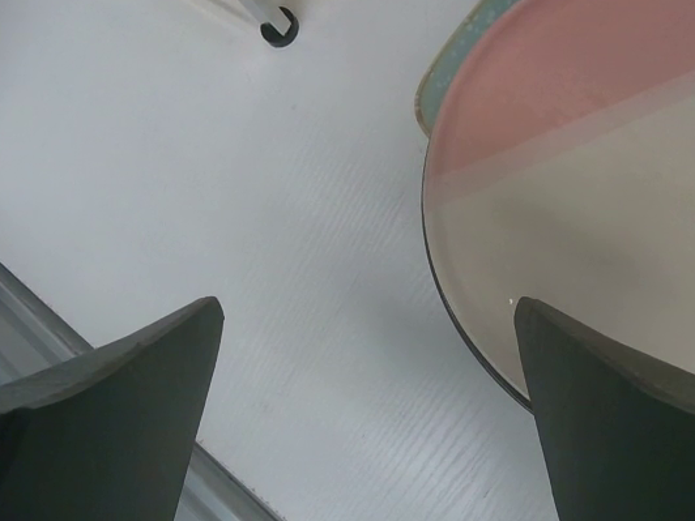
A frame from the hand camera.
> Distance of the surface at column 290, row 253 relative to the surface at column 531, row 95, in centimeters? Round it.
Looks like 16 cm.
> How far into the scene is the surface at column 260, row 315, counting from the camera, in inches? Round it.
It's about 12 in away.
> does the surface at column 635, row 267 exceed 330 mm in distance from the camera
Nope
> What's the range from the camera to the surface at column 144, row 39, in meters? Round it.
It's roughly 0.36 m from the lens.
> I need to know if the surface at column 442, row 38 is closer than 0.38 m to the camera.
Yep
